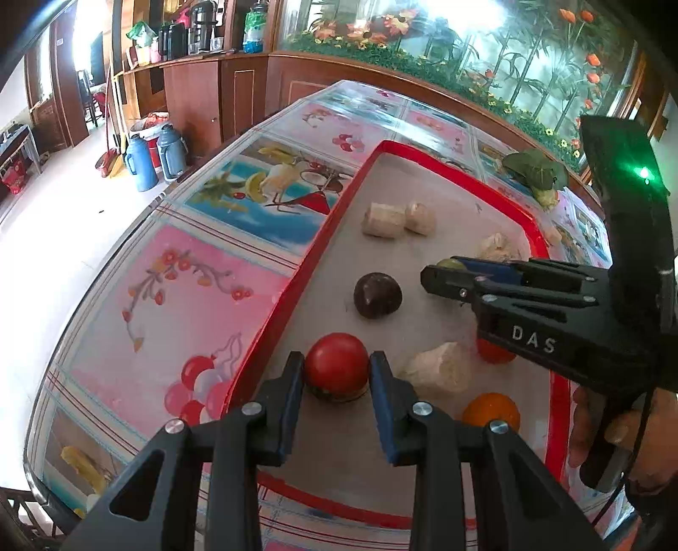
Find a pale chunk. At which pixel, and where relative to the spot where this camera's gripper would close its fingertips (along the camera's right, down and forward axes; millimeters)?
(440, 373), offset (47, 2, -25)

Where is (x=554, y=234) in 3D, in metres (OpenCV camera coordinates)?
(0.296, -0.078, 0.253)

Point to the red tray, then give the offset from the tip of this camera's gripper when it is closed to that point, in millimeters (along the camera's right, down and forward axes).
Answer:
(304, 271), offset (-16, -45, 7)

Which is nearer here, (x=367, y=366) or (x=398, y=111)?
(x=367, y=366)

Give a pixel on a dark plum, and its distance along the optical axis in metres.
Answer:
(377,295), 0.140 metres

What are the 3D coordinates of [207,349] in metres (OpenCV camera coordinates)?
(-0.069, 0.031, 0.126)

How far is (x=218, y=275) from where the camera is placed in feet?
0.489

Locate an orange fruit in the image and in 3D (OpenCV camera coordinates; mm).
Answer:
(491, 411), at (79, 61, 105)

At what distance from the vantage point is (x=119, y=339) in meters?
0.111

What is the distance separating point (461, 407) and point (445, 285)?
0.244 feet

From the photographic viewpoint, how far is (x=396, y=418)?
2.83 inches

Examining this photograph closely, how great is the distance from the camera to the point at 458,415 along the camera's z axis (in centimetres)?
12.9

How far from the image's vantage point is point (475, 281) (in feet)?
0.385

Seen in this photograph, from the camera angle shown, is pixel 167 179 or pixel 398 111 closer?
pixel 398 111

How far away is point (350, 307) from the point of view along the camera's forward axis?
153 mm

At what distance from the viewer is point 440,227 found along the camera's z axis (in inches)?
8.41

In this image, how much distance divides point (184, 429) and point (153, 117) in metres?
1.882

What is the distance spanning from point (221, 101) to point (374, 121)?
113.4cm

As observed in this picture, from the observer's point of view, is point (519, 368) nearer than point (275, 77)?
Yes

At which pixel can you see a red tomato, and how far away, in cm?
[337, 364], 10.8 cm

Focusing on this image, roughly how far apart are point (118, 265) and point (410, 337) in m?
0.198

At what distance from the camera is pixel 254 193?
0.624ft
